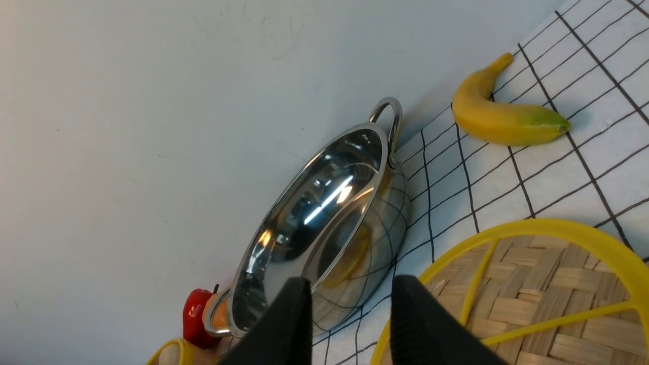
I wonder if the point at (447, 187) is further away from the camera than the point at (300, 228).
No.
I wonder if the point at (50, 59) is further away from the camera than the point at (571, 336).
Yes.
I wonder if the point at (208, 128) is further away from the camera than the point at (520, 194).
Yes.
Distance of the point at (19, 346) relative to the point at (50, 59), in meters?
About 0.677 meters.
